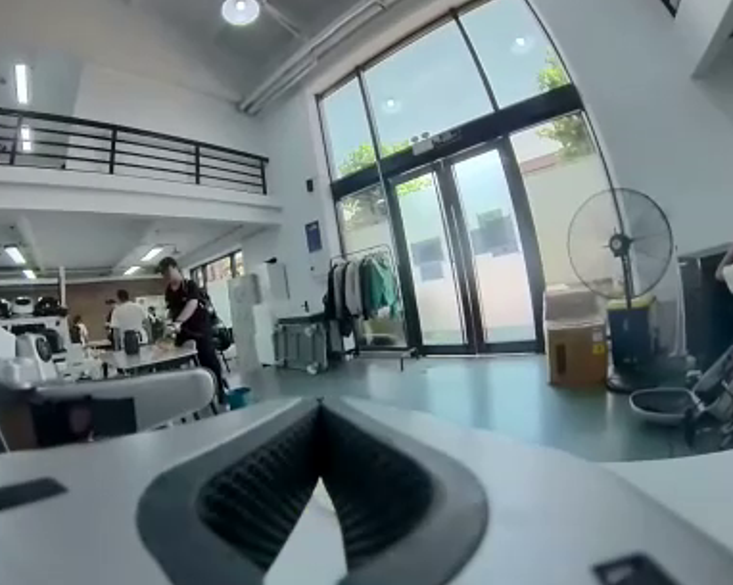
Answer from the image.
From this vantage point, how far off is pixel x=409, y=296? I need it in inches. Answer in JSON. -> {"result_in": 156.2}
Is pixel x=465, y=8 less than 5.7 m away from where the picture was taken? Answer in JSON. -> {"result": true}
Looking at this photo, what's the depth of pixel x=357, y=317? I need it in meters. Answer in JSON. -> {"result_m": 3.914}
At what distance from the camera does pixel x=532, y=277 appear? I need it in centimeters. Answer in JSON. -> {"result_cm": 313.1}
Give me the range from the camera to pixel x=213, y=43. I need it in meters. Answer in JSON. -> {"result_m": 3.585}
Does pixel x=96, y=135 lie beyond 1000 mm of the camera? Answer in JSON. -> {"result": true}
